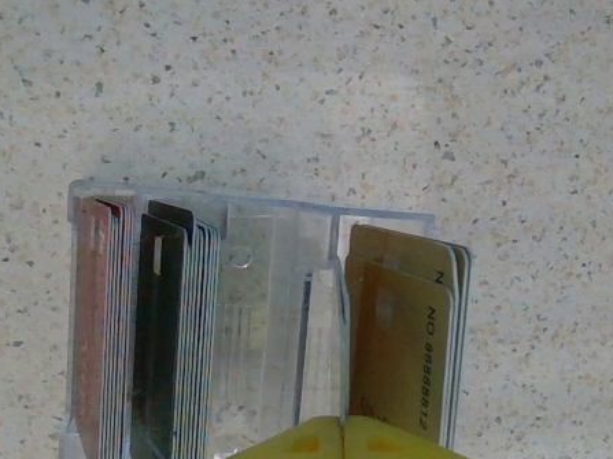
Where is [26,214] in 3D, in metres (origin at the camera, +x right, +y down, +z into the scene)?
(-0.103, -0.005, 0.203)

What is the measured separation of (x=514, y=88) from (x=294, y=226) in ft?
0.357

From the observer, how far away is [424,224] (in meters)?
0.221

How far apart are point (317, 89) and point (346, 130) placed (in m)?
0.019

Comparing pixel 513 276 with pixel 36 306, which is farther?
pixel 513 276

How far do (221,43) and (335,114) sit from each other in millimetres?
50

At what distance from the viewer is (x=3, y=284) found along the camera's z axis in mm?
204

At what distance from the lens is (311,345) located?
8.51 inches

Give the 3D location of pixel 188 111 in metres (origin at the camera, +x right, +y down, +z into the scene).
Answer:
(-0.044, -0.044, 0.206)

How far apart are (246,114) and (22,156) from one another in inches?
3.24

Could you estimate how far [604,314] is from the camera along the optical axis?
0.236 metres

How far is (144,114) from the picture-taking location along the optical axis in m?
0.204

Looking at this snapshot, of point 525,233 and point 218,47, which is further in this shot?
point 525,233

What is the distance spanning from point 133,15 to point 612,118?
7.88 inches

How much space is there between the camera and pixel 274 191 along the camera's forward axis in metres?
0.213

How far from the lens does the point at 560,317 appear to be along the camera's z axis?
0.233m

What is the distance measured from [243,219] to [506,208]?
0.111 meters

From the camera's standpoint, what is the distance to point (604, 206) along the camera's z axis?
231 mm

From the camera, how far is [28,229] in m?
0.203

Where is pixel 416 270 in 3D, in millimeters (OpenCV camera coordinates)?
(25, 9, 121)

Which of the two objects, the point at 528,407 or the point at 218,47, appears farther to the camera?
the point at 528,407
